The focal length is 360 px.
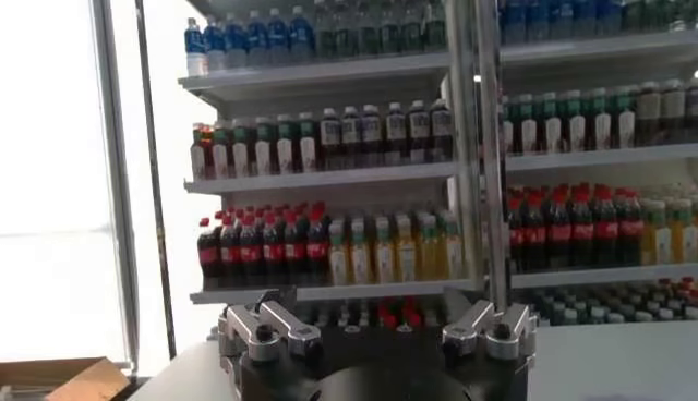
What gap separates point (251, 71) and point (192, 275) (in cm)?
104.8

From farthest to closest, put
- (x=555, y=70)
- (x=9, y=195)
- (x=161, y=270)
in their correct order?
(x=9, y=195) → (x=555, y=70) → (x=161, y=270)

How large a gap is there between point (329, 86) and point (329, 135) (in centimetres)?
29.7

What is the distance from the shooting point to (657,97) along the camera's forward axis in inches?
42.59

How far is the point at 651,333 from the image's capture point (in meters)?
0.54

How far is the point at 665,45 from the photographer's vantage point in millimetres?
1103

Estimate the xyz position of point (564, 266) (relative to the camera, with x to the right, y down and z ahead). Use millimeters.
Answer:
(667, 186, 1106)

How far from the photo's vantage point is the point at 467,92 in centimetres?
115.2

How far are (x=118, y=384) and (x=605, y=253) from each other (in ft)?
7.21

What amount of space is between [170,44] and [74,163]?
0.83 metres

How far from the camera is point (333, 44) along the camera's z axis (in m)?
1.17

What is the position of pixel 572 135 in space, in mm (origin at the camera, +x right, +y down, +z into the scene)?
(693, -219, 1110)

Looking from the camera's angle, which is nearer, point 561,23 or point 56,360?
point 561,23

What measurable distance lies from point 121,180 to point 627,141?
84.65 inches

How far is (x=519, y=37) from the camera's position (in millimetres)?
1107

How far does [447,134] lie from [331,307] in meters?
0.76

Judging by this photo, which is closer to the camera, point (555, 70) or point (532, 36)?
point (532, 36)

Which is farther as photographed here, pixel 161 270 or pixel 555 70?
pixel 555 70

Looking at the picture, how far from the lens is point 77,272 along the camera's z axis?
193.0cm

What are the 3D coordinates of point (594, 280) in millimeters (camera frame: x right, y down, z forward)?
(742, 224, 1077)

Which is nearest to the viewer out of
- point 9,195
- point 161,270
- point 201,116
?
point 161,270

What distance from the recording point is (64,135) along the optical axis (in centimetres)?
187.4

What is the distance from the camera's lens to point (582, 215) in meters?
1.09
